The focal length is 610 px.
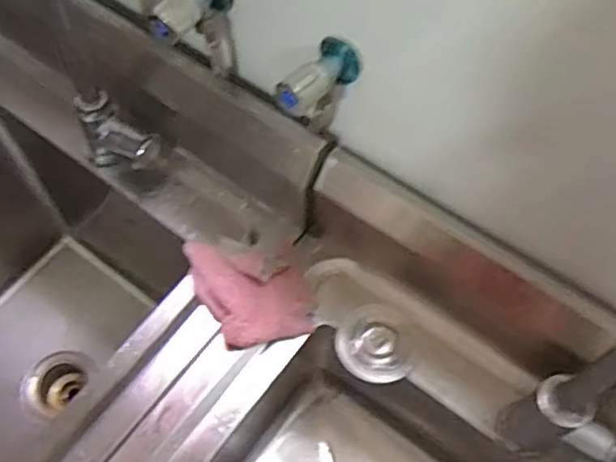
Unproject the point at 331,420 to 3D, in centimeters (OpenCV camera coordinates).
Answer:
(2.9, 23.2, 75.3)

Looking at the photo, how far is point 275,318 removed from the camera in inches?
23.71

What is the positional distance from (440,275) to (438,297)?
0.085 feet

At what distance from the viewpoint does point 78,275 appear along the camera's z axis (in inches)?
38.23

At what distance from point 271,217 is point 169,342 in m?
0.173

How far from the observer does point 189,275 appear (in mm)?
640

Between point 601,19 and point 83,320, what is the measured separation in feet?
2.683

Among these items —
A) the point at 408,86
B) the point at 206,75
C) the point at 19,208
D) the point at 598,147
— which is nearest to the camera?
the point at 598,147

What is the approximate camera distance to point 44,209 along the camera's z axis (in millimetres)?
941

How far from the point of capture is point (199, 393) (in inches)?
23.27

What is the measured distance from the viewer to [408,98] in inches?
21.25

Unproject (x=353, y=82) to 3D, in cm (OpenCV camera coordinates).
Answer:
(4.1, -13.2, 54.6)

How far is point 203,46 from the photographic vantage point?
0.578 m

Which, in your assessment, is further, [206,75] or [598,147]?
[206,75]

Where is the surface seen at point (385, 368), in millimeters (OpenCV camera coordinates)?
(77, 137, 612)

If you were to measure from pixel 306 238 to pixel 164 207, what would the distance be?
165mm

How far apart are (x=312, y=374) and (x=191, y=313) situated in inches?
7.87

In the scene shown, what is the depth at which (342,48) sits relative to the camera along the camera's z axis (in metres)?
0.531

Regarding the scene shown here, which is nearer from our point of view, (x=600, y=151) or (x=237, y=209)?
(x=600, y=151)

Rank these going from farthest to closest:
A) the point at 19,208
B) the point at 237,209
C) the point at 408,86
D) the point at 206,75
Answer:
the point at 19,208
the point at 237,209
the point at 206,75
the point at 408,86

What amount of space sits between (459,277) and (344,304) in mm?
128

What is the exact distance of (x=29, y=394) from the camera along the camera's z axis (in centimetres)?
91.6

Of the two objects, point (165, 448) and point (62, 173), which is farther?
point (62, 173)
